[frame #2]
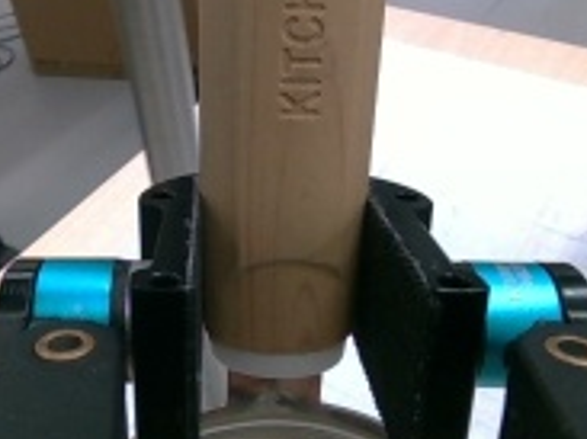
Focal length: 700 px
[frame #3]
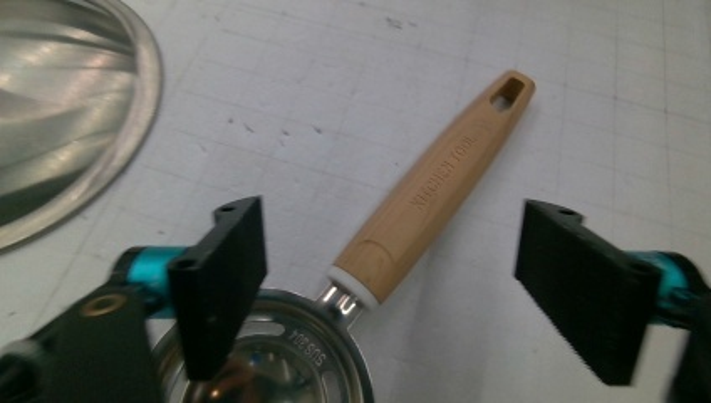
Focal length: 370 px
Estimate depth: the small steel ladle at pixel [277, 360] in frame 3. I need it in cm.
11.7 cm

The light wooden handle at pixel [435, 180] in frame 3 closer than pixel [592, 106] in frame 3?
Yep

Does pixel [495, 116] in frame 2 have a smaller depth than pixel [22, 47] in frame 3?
Nope

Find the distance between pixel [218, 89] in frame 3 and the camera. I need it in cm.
16.5 cm

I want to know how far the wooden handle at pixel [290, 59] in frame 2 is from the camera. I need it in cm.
8.8 cm

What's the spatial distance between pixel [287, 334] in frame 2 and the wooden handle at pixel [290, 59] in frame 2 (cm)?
3.8 cm

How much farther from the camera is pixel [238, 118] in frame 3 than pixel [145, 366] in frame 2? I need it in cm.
8.3 cm

